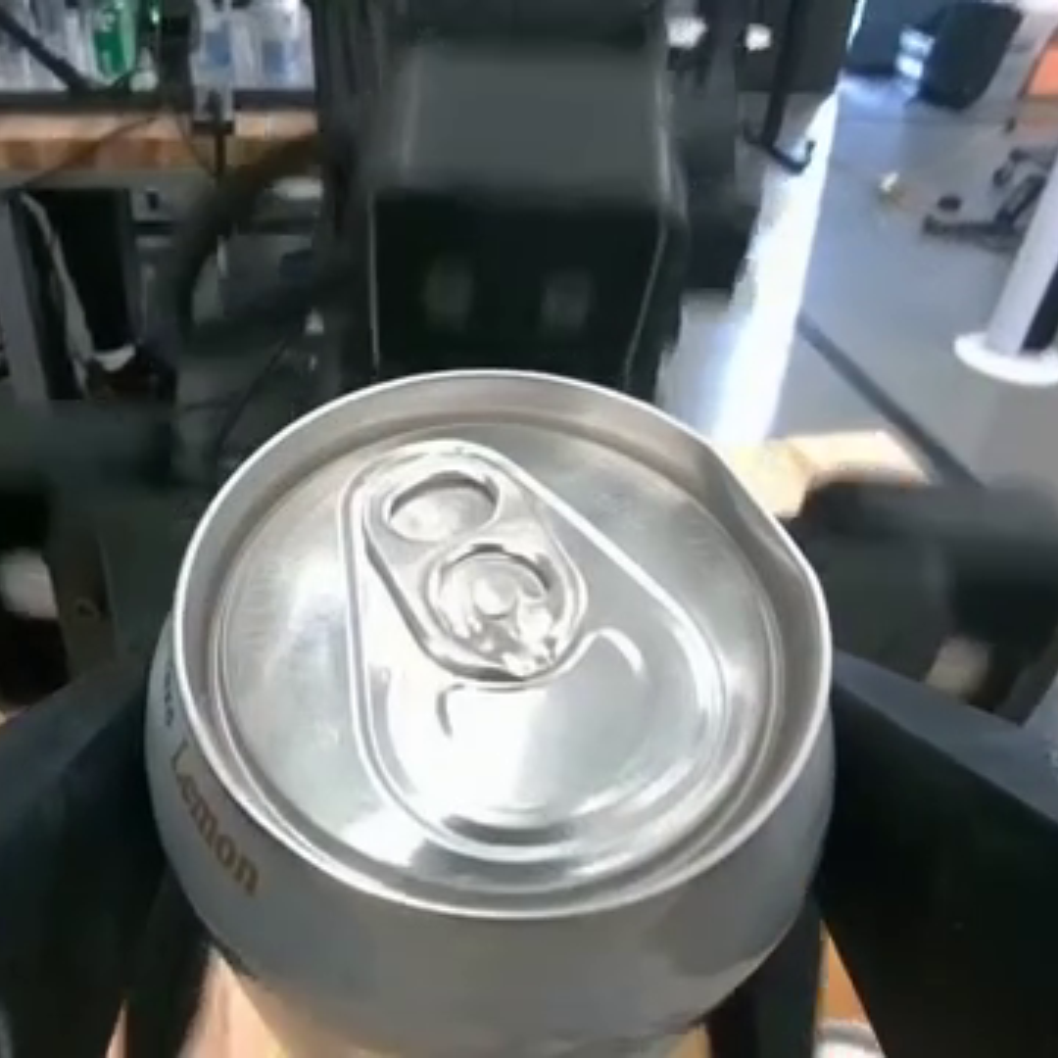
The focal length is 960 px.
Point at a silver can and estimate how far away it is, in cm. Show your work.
Location: (486, 730)
Edge pixels: (154, 715), (824, 715)
Size in pixels = 824 - 154 = 670 px
Actual size ~ 5.6 cm
Distance = focal length * actual size / size in pixels = 960 * 5.6 / 670 = 8.0 cm
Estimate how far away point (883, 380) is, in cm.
264.1
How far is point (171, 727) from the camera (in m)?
0.08
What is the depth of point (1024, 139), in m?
4.25
